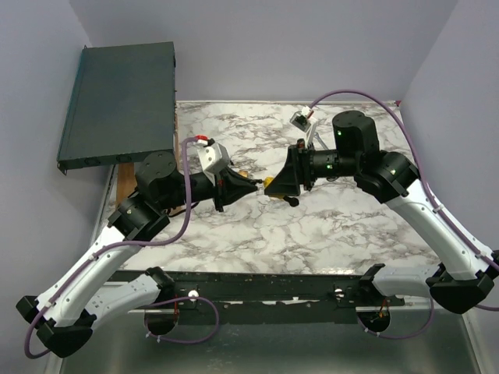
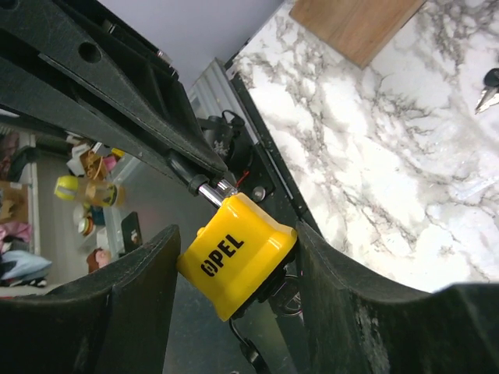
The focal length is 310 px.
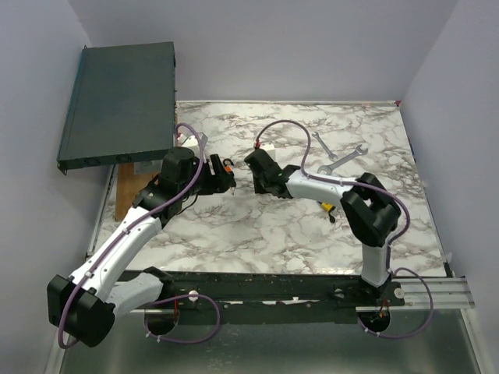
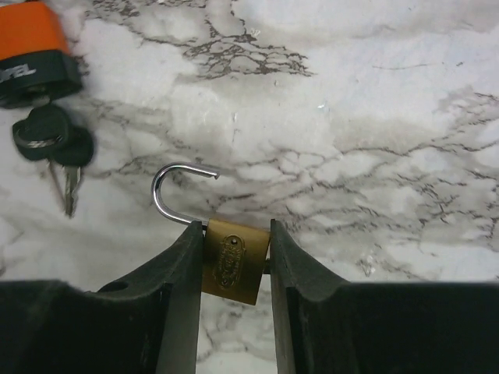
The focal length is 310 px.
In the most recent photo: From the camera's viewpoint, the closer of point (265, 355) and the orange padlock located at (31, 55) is the orange padlock located at (31, 55).
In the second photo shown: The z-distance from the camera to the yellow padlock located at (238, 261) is 125 mm.
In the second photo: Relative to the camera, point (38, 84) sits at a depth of 135 mm.
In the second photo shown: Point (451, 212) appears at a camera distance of 391 mm.
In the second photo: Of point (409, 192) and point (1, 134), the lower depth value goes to point (409, 192).
